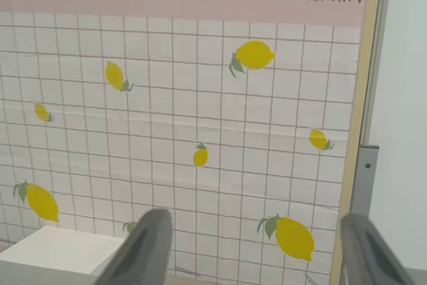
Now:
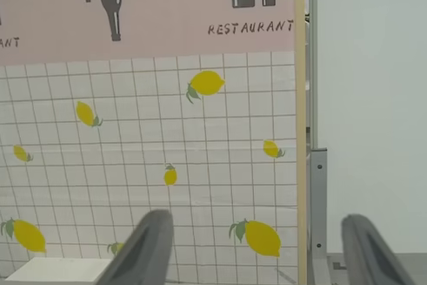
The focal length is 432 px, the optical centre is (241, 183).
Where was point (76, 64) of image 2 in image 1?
[111, 18]
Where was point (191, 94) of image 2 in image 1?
[235, 66]
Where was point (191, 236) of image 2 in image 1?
[215, 226]
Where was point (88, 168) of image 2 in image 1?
[111, 137]
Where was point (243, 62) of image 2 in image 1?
[299, 35]
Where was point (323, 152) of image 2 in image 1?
[374, 149]
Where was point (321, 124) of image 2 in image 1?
[375, 117]
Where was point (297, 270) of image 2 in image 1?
[329, 279]
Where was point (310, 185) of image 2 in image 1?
[355, 185]
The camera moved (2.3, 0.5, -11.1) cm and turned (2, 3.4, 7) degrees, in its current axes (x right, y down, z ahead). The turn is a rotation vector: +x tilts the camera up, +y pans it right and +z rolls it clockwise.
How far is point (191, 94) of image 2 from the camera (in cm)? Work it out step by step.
In image 1: (235, 66)
Lens distortion: small
Without the rotation = (235, 66) rotated by (-2, -3.4, -7) degrees = (196, 85)
Parallax in y = 85 - 94 = -9 px, too small to triangulate
Estimated depth: about 91.8 cm
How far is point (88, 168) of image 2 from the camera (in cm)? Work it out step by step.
In image 1: (111, 137)
Lens distortion: small
Without the rotation = (111, 137) rotated by (-2, -3.4, -7) degrees = (79, 169)
Parallax in x = 79 - 88 = -9 px, too small to triangulate
Estimated depth: about 99.9 cm
